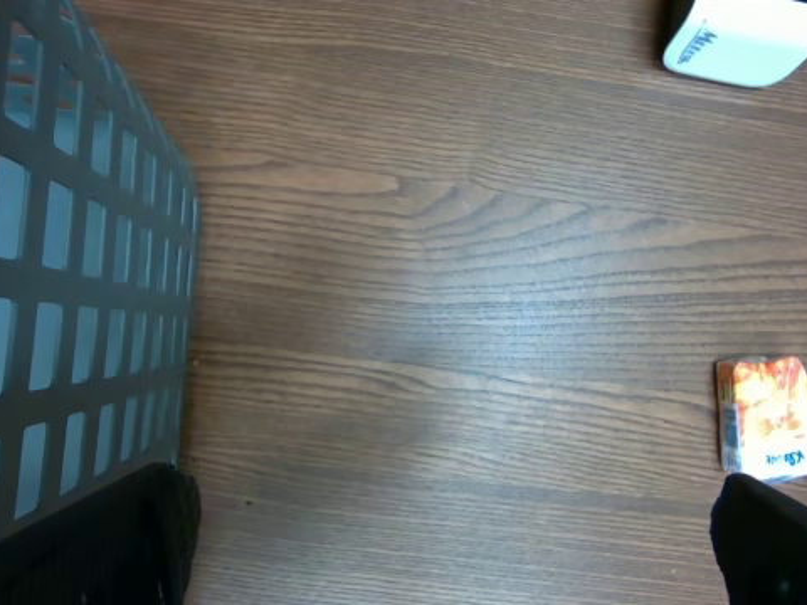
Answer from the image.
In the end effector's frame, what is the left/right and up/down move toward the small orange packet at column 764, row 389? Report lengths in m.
0.203 right, then 0.131 down
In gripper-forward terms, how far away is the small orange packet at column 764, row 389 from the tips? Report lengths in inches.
8.7
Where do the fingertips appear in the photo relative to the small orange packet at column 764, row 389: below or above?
below
